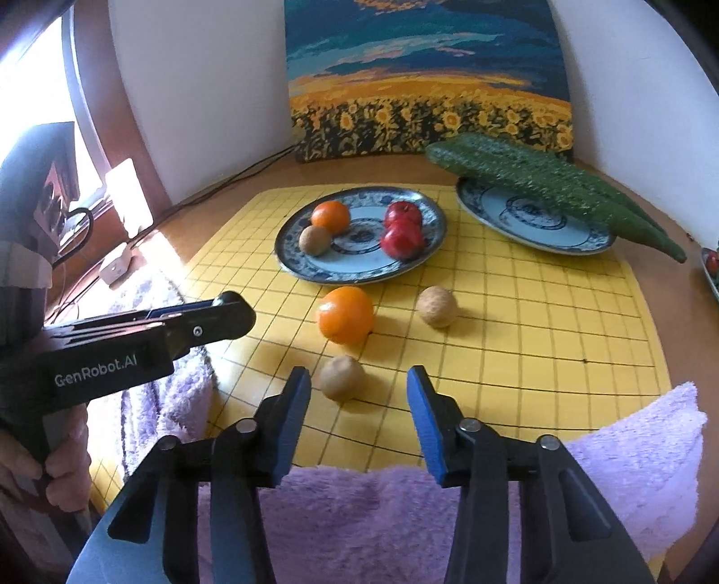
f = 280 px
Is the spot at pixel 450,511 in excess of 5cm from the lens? yes
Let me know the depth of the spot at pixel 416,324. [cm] ~17.0cm
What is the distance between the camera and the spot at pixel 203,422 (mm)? ~136mm
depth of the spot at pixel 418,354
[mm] ~156mm
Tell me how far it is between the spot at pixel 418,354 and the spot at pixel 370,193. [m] ~0.192m
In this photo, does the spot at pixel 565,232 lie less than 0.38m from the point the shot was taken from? yes
